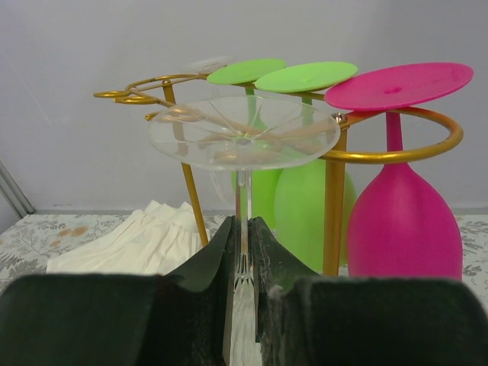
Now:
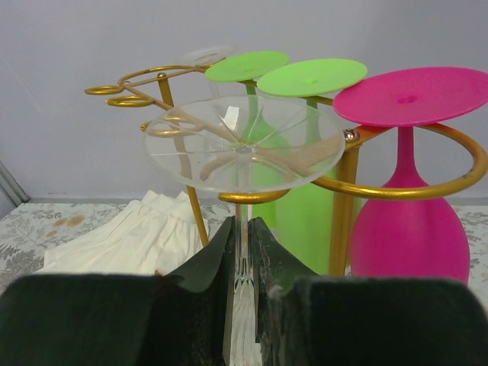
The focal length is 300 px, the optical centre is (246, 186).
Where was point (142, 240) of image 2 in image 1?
[144, 248]
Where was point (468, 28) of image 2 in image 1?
[459, 42]
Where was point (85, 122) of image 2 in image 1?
[92, 134]
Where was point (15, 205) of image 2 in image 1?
[20, 216]
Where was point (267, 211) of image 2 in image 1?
[266, 213]
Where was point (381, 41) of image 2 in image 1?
[376, 54]
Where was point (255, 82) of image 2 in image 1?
[253, 85]
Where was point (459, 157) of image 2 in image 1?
[457, 167]
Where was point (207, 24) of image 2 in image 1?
[211, 40]
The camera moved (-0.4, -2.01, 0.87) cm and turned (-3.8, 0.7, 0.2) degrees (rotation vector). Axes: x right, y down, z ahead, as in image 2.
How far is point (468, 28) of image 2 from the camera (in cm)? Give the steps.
Same point in image 1: (459, 42)
Lens distortion: small
Without the rotation = (459, 42) rotated by (3.8, -0.7, -0.2) degrees = (460, 17)
Disparity in y = 17 - 28 = -11 px
Pixels from centre = 17 - 186 = -169 px
Depth = (focal length * move down - pixels from centre * move ahead) / disparity = (300 * (-2.01) - (-169) * 0.87) / (-11) = (-603 - (-147.03)) / (-11) = -455.97 / (-11) = 41.5 cm
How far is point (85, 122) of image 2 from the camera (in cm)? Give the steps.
Same point in image 1: (92, 134)
Lens distortion: small
Without the rotation = (92, 134) rotated by (3.8, -0.7, -0.2) degrees = (85, 113)
Disparity in y = 113 - 122 = -9 px, too small to triangulate
Depth: about 64.3 cm
